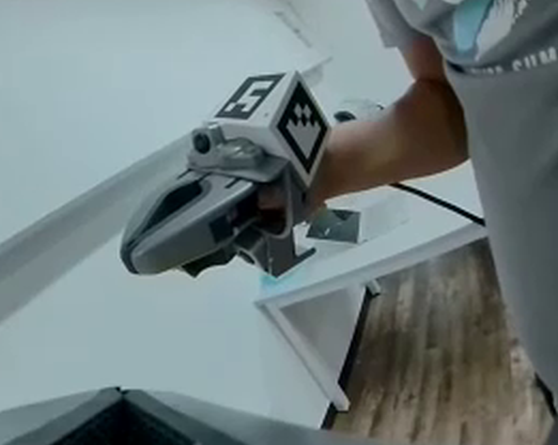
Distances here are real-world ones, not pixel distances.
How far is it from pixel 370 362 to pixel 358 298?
39.8cm

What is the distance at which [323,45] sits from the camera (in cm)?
359.8

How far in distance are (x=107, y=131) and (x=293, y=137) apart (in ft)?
2.927

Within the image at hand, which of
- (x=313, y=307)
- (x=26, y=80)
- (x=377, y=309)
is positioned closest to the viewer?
(x=26, y=80)

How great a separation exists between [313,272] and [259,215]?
39.60 inches

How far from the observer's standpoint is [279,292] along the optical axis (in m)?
1.272

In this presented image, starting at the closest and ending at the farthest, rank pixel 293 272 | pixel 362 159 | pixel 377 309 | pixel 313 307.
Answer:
pixel 362 159 → pixel 293 272 → pixel 313 307 → pixel 377 309

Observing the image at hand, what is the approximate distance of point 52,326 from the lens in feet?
2.285

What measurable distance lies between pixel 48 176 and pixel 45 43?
1.951 ft

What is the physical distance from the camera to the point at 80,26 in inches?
40.31

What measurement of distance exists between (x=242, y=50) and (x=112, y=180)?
144.8 cm

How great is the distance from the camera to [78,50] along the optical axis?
96.1 centimetres

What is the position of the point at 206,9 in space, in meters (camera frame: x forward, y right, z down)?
(1.892, -0.360, -1.391)

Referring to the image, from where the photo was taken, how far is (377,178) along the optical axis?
0.349 m

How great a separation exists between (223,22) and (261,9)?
0.939m

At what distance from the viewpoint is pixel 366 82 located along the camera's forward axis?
363.1cm

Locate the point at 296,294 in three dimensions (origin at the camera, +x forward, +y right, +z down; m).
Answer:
(1.232, 0.069, 0.259)

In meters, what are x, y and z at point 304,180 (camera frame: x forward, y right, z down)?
(0.261, 0.020, -0.031)

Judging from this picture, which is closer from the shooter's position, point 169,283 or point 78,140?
point 78,140

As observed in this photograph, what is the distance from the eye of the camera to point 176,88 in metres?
1.280

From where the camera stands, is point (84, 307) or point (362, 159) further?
point (84, 307)

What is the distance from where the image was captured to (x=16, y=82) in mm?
711
